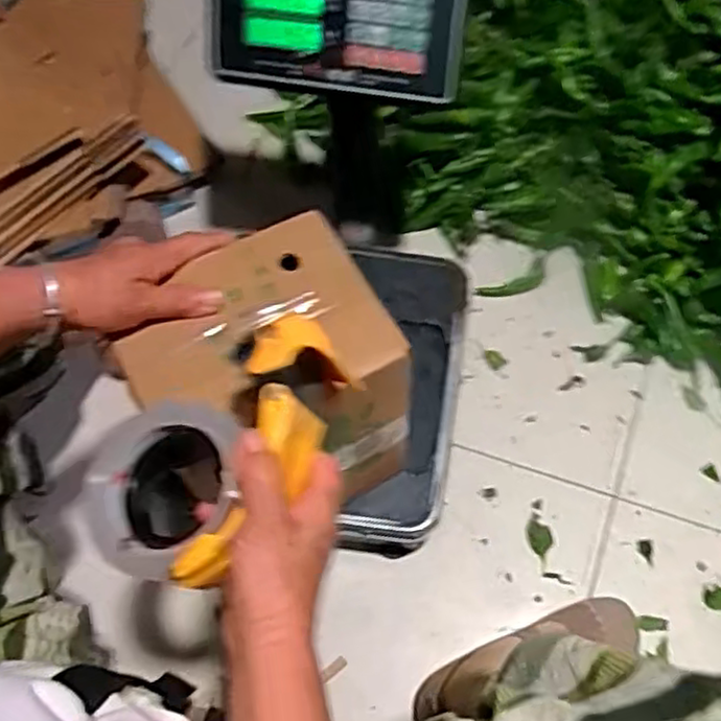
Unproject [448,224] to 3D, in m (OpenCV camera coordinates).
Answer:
(0.122, -0.181, 0.980)

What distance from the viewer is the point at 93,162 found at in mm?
891

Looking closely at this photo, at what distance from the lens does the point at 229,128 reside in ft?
3.596

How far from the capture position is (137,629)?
78.8 cm

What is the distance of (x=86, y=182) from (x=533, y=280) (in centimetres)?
55.0

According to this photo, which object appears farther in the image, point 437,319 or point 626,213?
point 626,213

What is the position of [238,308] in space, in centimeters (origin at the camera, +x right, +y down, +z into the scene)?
(-8.6, -3.6, 54.1)

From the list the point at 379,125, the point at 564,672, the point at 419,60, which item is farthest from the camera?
the point at 379,125

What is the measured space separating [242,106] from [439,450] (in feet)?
1.970

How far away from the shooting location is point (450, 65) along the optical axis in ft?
2.252

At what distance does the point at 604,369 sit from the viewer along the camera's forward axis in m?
0.877

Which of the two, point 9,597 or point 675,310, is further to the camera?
point 675,310

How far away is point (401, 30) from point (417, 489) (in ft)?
1.437

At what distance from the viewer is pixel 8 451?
55.5cm

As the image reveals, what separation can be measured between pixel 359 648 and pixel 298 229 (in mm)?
442

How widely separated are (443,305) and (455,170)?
0.775ft

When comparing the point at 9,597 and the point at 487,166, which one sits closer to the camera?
the point at 9,597

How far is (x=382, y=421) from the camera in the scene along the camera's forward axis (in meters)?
0.601

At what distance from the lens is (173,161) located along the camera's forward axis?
3.245ft

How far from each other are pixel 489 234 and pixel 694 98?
295 millimetres

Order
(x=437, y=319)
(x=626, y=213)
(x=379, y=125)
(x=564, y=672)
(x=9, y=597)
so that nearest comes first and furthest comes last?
(x=564, y=672)
(x=9, y=597)
(x=437, y=319)
(x=626, y=213)
(x=379, y=125)

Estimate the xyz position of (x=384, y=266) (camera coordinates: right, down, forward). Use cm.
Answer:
(3.0, -10.7, 85.6)

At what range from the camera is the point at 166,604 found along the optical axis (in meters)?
0.766
